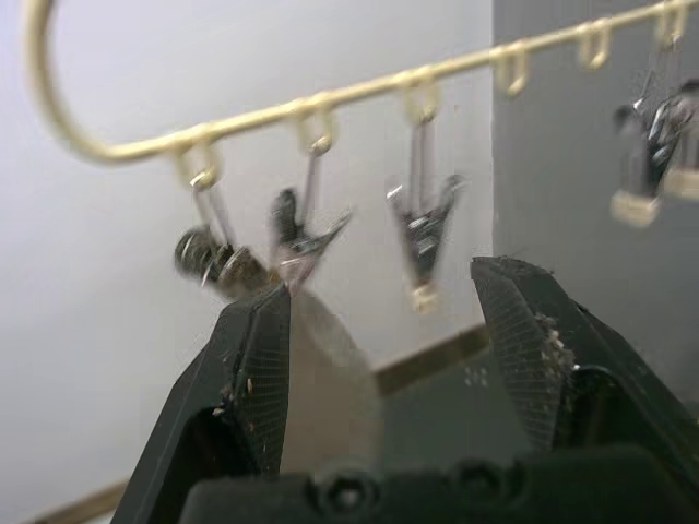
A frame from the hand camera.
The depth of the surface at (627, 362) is 6 cm.
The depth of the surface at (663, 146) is 22 cm.
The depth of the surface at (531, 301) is 8 cm.
